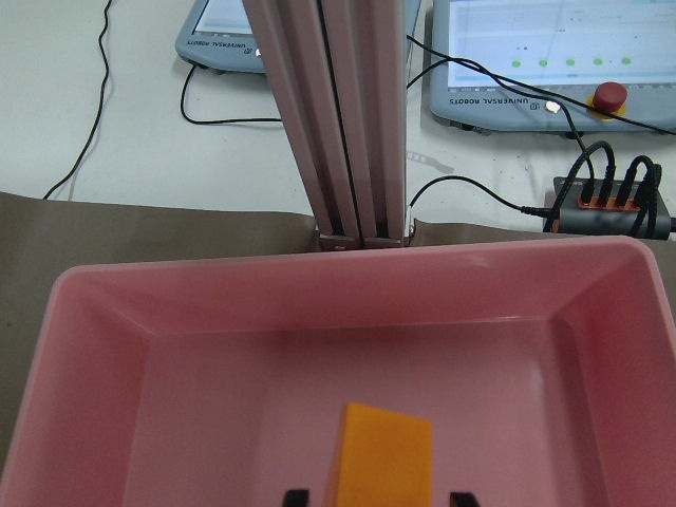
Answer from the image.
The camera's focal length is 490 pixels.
dist the surface at [69, 330] to the surface at [114, 117]?
1: 9 centimetres
2: 16 centimetres
3: 43 centimetres
4: 26 centimetres
Answer: 3
Give an estimate of the distance between the surface at [325, 191] and the surface at [282, 459].
1: 33 centimetres
2: 116 centimetres
3: 17 centimetres
4: 62 centimetres
Answer: 3
I want to know how far the surface at [114, 117] is from the camera.
1: 12 centimetres
2: 63 centimetres
3: 37 centimetres
4: 21 centimetres
Answer: 2
Which is farther from the spot the photo was taken from, the surface at [235, 188] or the surface at [325, 191]?
1: the surface at [325, 191]
2: the surface at [235, 188]
Answer: 2
Could you estimate how far the surface at [110, 433] is from the camera?
1: 31 centimetres
2: 44 centimetres
Answer: 1
camera distance: the surface at [71, 47] less than the surface at [282, 459]?
1: No
2: Yes
Answer: 1
Based on this photo, what's the distance between the surface at [110, 433] and the surface at [235, 188]?
1: 21 centimetres
2: 46 centimetres
3: 31 centimetres
Answer: 3
What distance separates the surface at [69, 330] from the camera?
1: 52 centimetres
2: 94 centimetres
3: 16 centimetres
4: 28 centimetres
Answer: 4
